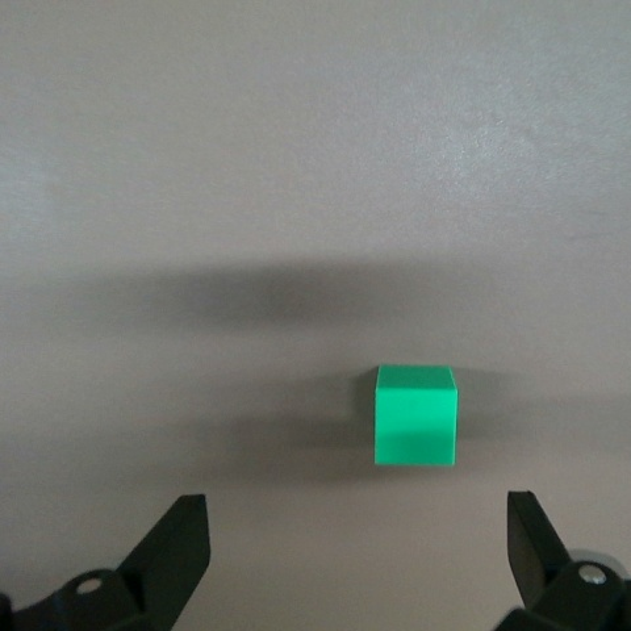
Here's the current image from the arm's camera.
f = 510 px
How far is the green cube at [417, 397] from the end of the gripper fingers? Something like 2.4 inches.
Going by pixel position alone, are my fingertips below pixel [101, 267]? Yes.
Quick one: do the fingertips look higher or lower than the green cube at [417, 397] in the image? In the image, the fingertips appear lower than the green cube at [417, 397].
